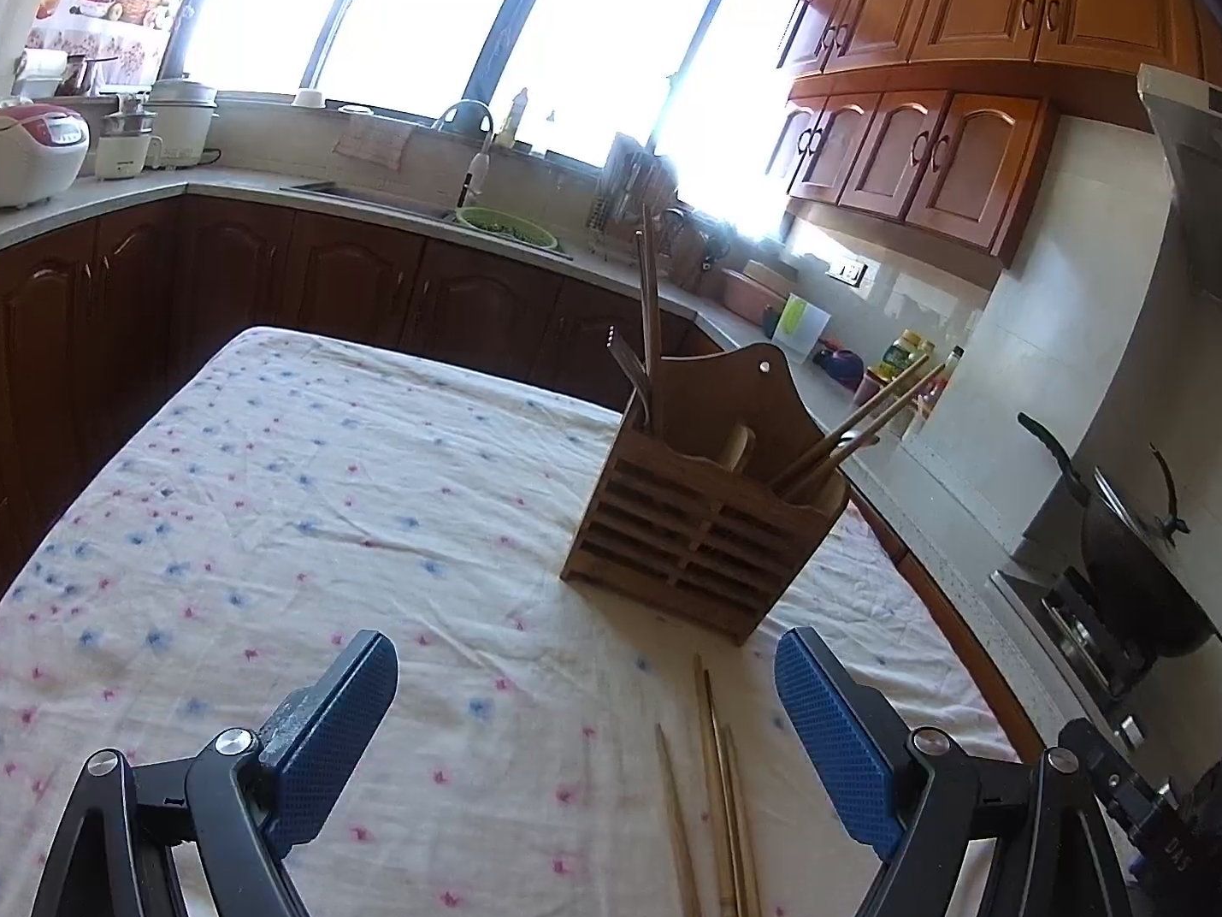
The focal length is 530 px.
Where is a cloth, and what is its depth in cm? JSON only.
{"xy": [489, 884], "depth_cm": 16.7}
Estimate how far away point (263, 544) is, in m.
0.27
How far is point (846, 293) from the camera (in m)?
1.52
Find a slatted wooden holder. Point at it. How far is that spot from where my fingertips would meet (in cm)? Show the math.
Where the fingertips would meet: pixel (579, 627), depth: about 13.1 cm
Slatted wooden holder: pixel (693, 540), depth: about 31.9 cm
Ahead = object depth - fingertip depth = 31.9 - 13.1 = 18.8 cm
Right of the fingertips: about 7.0 cm
Down from the fingertips: about -0.4 cm
Total distance = sqrt(ahead^2 + right^2 + down^2) = sqrt(18.8^2 + 7.0^2 + (-0.4)^2) = 20.1 cm
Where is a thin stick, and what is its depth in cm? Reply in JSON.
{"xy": [689, 895], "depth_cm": 18.5}
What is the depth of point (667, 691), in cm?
29.3
